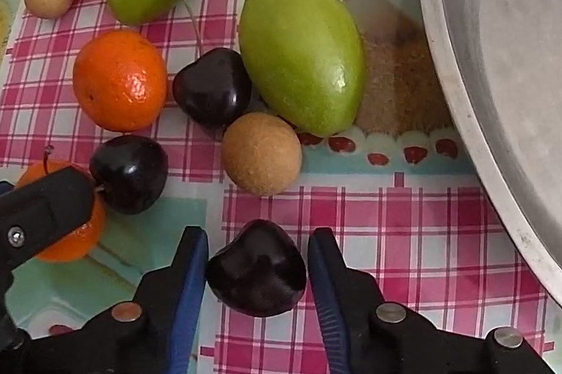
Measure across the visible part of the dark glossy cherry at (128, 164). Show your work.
Real span ≈ 2.6 cm
Edges: (116, 137), (148, 207)
Span in the image = √((148 − 116)² + (207 − 137)²) = 77 px
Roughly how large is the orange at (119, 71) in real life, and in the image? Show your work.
Real span ≈ 3.6 cm
Edges: (119, 29), (119, 132)
Span in the image = 132 − 29 = 103 px
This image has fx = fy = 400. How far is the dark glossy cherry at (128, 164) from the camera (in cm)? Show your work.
Depth = focal length × real span ÷ span in the image = 400 × 2.6 ÷ 77 = 13.5 cm
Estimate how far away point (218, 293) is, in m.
0.113
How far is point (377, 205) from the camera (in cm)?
12.8
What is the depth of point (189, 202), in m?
0.140
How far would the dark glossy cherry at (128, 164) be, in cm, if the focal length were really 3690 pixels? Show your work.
Depth = focal length × real span ÷ span in the image = 3690 × 2.6 ÷ 77 = 124.6 cm
